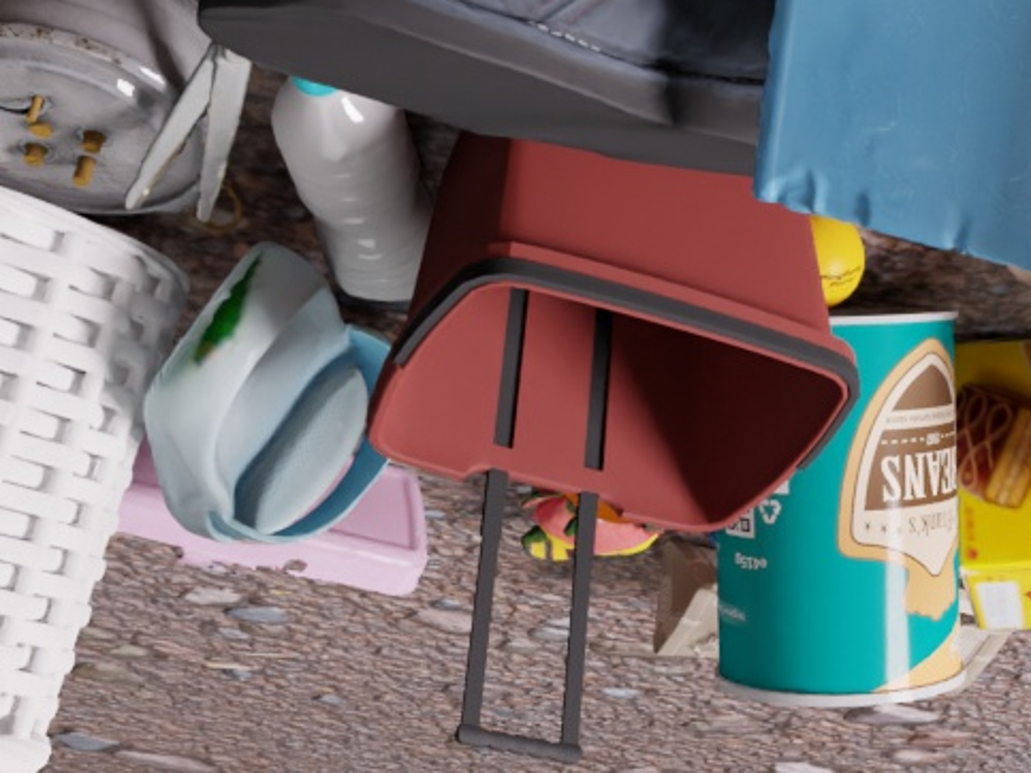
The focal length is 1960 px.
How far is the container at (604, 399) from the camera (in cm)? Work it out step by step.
Opposite edges: (568, 147), (568, 759)
True size ≈ 20.4 cm
Size in the image = 759 − 147 = 612 px
Depth = focal length × true size ÷ size in the image = 1960 × 20.4 ÷ 612 = 65.3 cm
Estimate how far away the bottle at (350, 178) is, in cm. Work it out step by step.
Opposite edges: (303, 78), (401, 307)
True size ≈ 8.8 cm
Size in the image = √((401 − 303)² + (307 − 78)²) = 249 px
Depth = focal length × true size ÷ size in the image = 1960 × 8.8 ÷ 249 = 69.3 cm
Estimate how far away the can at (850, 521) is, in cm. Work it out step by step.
Opposite edges: (837, 314), (845, 706)
True size ≈ 15.5 cm
Size in the image = √((845 − 837)² + (706 − 314)²) = 392 px
Depth = focal length × true size ÷ size in the image = 1960 × 15.5 ÷ 392 = 77.5 cm
